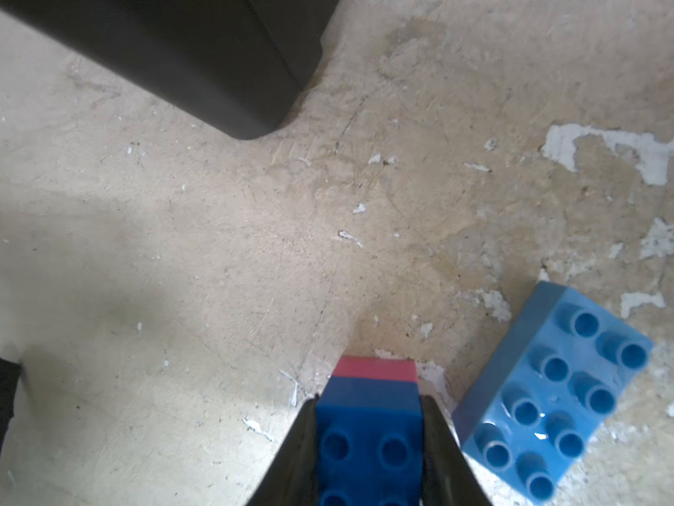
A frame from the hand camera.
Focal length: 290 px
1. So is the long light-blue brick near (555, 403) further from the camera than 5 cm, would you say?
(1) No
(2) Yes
2
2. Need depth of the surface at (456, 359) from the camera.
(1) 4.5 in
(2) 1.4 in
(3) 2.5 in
1
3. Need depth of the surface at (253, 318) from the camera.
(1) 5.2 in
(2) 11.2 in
1
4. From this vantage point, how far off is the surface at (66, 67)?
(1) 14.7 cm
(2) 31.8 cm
1
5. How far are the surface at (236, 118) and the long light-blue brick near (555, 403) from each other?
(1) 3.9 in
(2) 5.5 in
2
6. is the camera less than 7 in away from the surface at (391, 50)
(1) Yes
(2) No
1
